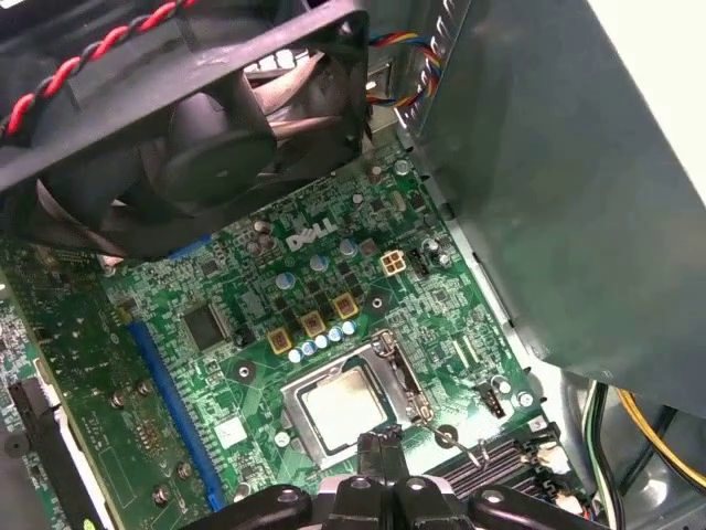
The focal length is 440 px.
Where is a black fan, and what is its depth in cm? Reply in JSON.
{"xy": [214, 155], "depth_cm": 11.5}
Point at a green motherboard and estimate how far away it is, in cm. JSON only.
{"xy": [270, 317], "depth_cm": 22.1}
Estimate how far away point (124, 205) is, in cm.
14.1
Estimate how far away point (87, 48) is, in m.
0.08
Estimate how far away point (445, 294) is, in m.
0.22
